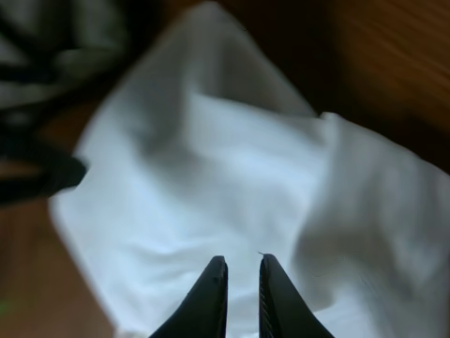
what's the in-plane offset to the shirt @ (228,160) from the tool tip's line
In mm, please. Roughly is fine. 9 left, then 2 up
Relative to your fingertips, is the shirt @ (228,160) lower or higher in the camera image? Higher.
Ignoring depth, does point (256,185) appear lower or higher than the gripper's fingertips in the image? Higher.
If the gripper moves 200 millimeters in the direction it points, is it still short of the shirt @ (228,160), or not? No.
